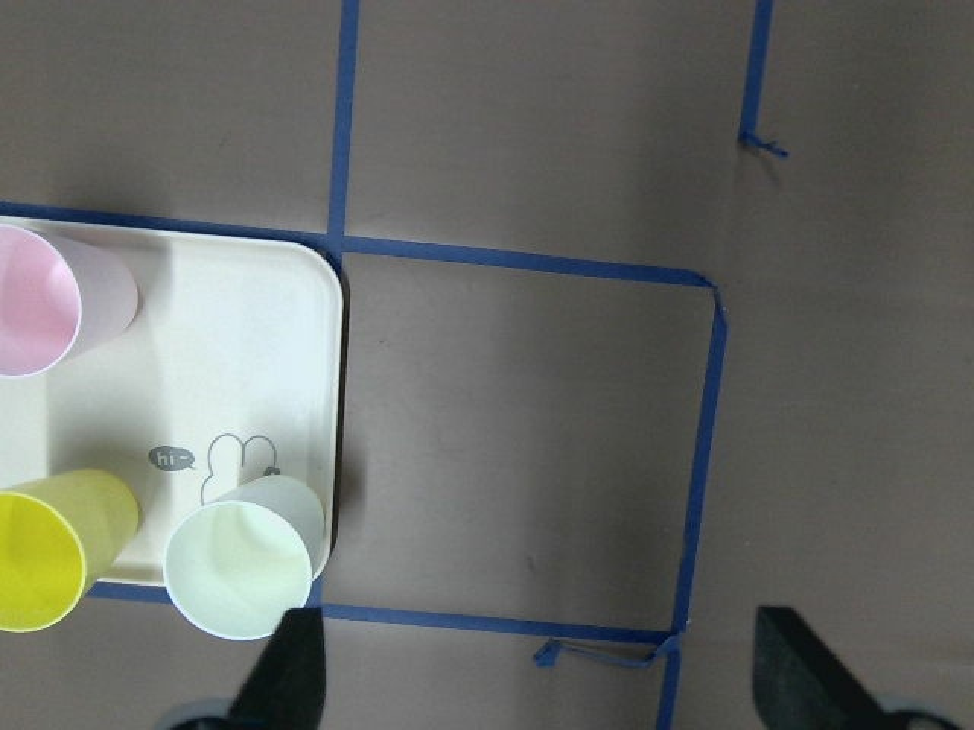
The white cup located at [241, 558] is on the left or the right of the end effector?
I'd say left.
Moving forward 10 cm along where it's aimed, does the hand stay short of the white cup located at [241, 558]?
yes
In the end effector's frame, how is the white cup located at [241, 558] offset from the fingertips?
You'd move 17.1 cm left, 9.4 cm down and 27.3 cm forward.
